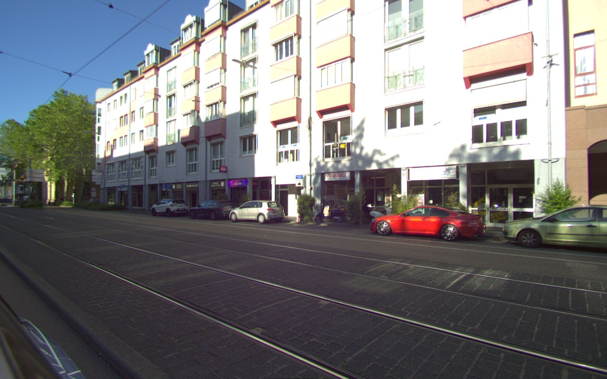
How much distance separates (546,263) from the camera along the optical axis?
9138mm

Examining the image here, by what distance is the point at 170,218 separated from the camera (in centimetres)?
2753

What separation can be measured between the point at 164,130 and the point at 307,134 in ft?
67.1

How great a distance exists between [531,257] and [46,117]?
6065 cm

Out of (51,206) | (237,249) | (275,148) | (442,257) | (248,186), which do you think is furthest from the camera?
(51,206)

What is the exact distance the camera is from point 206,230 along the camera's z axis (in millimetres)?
21703

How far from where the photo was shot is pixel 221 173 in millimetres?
27232

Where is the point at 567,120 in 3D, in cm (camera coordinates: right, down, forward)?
(1028, -252, 1205)

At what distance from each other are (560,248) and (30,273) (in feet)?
48.9

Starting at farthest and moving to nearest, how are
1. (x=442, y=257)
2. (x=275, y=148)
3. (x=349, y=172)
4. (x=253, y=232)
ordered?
(x=275, y=148)
(x=253, y=232)
(x=349, y=172)
(x=442, y=257)

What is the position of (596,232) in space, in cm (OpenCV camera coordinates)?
(911, 132, 965)

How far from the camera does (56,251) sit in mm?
10563

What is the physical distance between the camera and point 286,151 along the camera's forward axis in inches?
960

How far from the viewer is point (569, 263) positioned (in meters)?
9.30

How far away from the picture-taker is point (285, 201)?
28.9 m

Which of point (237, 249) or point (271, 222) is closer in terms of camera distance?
point (237, 249)

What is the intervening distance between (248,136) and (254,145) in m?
0.82

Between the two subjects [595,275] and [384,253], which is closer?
[595,275]

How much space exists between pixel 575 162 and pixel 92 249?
18.1m

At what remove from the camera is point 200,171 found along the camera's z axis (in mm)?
29077

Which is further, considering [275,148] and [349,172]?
[275,148]

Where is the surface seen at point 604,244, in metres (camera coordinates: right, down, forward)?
(9.22, 1.65, 9.52)

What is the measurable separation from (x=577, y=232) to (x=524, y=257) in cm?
164
